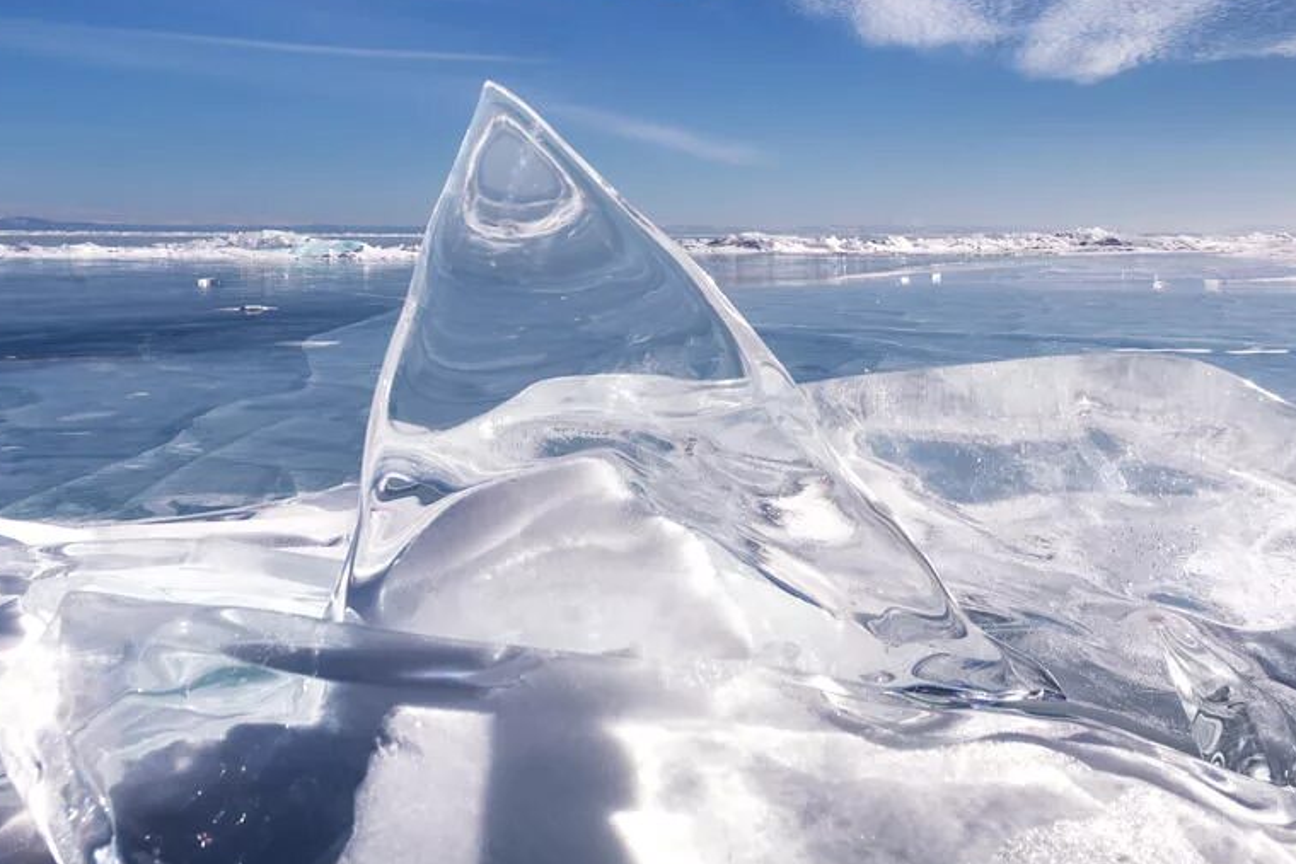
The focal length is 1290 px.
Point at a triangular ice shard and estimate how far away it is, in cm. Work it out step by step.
Pixel: (619, 455)
Edges: (415, 282), (1024, 691)
Apparent size = sqrt((1024 - 415)^2 + (691 - 282)^2) = 734 px
Physical size: about 50.4 cm
Depth = focal length * physical size / apparent size = 1290 * 50.4 / 734 = 88.6 cm
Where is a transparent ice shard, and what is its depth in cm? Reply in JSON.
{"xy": [1254, 568], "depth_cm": 102.3}
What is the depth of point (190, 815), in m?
0.637
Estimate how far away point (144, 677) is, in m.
0.683
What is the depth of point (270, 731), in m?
0.678
